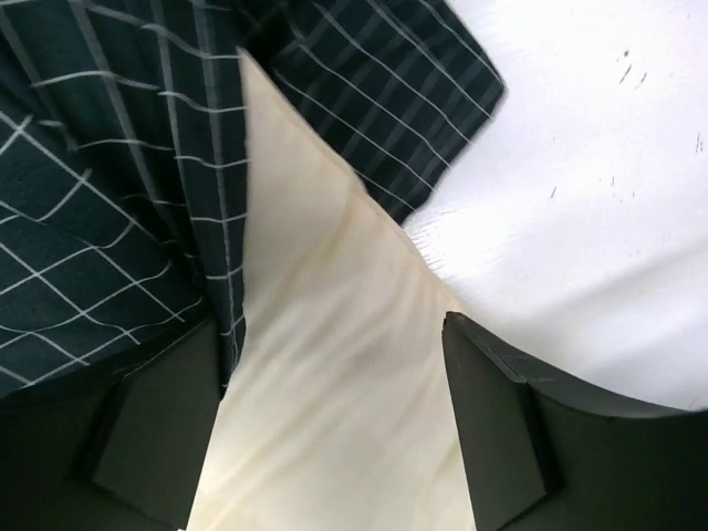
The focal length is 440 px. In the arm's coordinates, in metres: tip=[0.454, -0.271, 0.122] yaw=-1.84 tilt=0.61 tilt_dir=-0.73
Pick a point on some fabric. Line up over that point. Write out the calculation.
Fabric: at (126, 168)
Spot straight below the gripper: (307, 274)
Offset right in the image ~ -0.060 m
Offset up in the image ~ 0.048 m
Image right, in the arm's axes = (cos(yaw), sin(yaw)) = (cos(-1.84), sin(-1.84)) = (-0.266, -0.964)
Image up, in the arm's axes = (-sin(yaw), cos(yaw)) = (0.964, -0.266)
Move = offset right * image right + offset up * image up = -0.060 * (-0.266, -0.964) + 0.048 * (0.964, -0.266) = (0.062, 0.045) m
New position = tip + move = (0.454, -0.271) + (0.062, 0.045) = (0.516, -0.226) m
Distance to move = sqrt(0.062**2 + 0.045**2) = 0.077 m
Already lined up (within 0.02 m)? 0.077 >= 0.02, so no
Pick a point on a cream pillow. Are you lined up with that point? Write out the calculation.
Cream pillow: at (335, 439)
Spot straight below the gripper: (307, 274)
Offset right in the image ~ 0.012 m
Offset up in the image ~ -0.091 m
Image right, in the arm's axes = (cos(yaw), sin(yaw)) = (cos(-1.84), sin(-1.84)) = (-0.266, -0.964)
Image up, in the arm's axes = (-sin(yaw), cos(yaw)) = (0.964, -0.266)
Move = offset right * image right + offset up * image up = 0.012 * (-0.266, -0.964) + (-0.091) * (0.964, -0.266) = (-0.091, 0.013) m
New position = tip + move = (0.454, -0.271) + (-0.091, 0.013) = (0.363, -0.258) m
Distance to move = sqrt((-0.091)**2 + 0.013**2) = 0.092 m
Lined up (within 0.02 m)? 0.092 >= 0.02, so no
